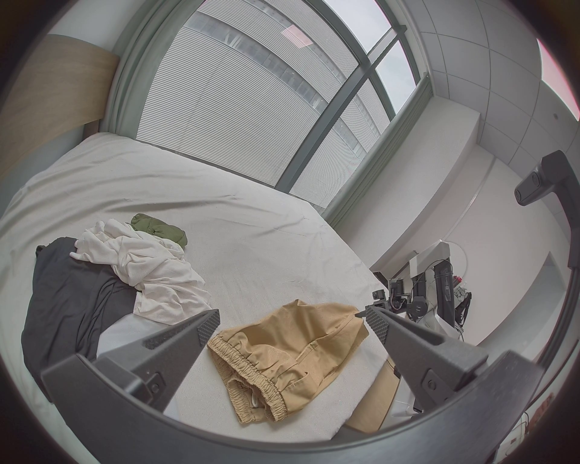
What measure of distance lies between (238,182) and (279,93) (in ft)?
2.714

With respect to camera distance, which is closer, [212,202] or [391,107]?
[212,202]

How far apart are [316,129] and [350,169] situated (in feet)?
2.392

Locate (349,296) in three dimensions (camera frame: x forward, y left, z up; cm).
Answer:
(67.7, -28.9, -30.5)

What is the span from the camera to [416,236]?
2.026 metres

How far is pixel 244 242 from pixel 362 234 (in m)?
1.884

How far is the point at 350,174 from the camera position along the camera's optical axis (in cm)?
186.9

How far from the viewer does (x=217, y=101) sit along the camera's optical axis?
0.855m

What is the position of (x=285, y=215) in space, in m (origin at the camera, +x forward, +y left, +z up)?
(1.037, 0.019, 0.109)

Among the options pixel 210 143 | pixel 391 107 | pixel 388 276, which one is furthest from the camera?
pixel 388 276

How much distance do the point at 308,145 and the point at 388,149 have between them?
46.74 inches

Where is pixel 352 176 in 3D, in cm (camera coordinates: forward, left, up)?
(182.7, -80.3, 70.2)

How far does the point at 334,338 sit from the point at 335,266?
52.9 centimetres

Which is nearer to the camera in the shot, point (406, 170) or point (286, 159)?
point (286, 159)

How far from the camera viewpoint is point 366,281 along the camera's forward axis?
93.8cm

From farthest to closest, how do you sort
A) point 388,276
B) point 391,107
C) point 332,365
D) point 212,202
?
point 388,276, point 391,107, point 212,202, point 332,365

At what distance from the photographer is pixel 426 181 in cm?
150.8

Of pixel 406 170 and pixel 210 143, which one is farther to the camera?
pixel 406 170

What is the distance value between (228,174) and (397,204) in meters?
1.982

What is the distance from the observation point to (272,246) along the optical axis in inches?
26.19

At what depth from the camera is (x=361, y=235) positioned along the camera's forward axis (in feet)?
6.716

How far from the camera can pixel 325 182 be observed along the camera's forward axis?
177.6cm

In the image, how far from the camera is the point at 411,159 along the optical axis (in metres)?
1.632
